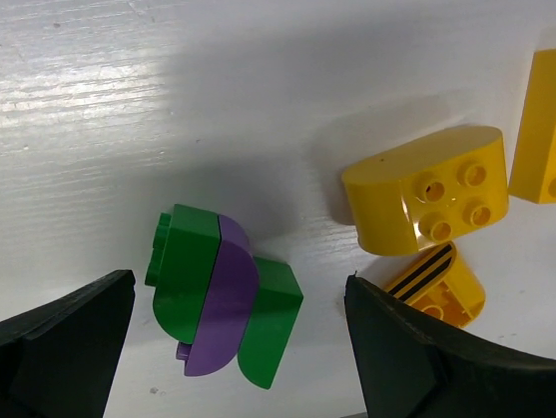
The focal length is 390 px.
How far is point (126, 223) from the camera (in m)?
0.170
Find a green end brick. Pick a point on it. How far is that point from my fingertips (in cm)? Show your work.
Where the fingertips would meet: at (236, 283), depth ≈ 14.9 cm
Green end brick: at (278, 303), depth ≈ 15.8 cm
Ahead = object depth - fingertip depth = 15.8 - 14.9 = 0.9 cm
Right of the fingertips ≈ 1.6 cm
Down from the fingertips ≈ 0.9 cm
Straight-line distance = sqrt(ahead^2 + right^2 + down^2) = sqrt(0.9^2 + 1.6^2 + 0.9^2) = 2.0 cm
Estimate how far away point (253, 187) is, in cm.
17.1
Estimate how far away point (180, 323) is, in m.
0.153
